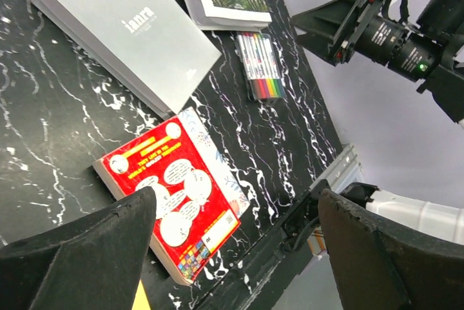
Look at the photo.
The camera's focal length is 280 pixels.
Sideways distance, fingertips to the red book near column 170, row 161? [inches] Leave out the unit. Count right as positive. -> -3.7
What about the grey book near column 138, row 35, within 5.5in of the jaw tips? -> No
How far into the scene is the red book near column 170, row 161, counting from the camera? [inches] Leave out the unit. -> 15.1
